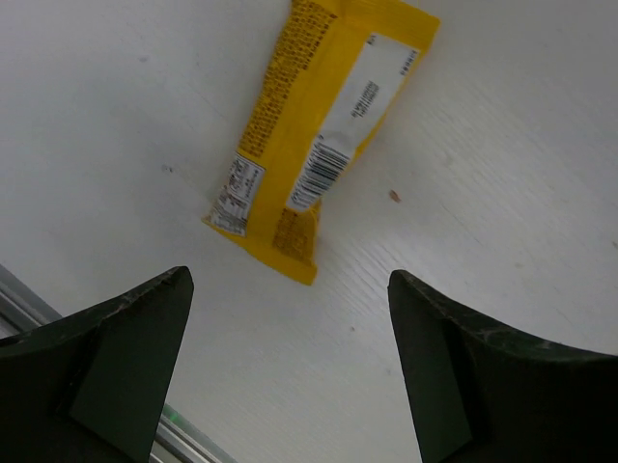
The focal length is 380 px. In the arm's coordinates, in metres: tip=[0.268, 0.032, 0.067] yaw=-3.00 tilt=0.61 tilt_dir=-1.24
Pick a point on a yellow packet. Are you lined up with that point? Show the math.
Yellow packet: pixel (323, 135)
Going straight down, the gripper lands at: (301, 248)
Gap right in the image ≈ 0.012 m
Gap up in the image ≈ 0.053 m
Image right, in the arm's axes = (cos(yaw), sin(yaw)) = (cos(-3.00), sin(-3.00)) = (-0.990, -0.141)
Image up, in the arm's axes = (-sin(yaw), cos(yaw)) = (0.141, -0.990)
Move = gap right · image right + gap up · image up = 0.012 · (-0.990, -0.141) + 0.053 · (0.141, -0.990) = (-0.004, -0.054) m
Target = tip + move = (0.268, 0.032) + (-0.004, -0.054) = (0.264, -0.022) m
Length of the move = √((-0.004)² + (-0.054)²) = 0.054 m
Lined up (within 0.02 m)? 0.054 ≥ 0.02, so no
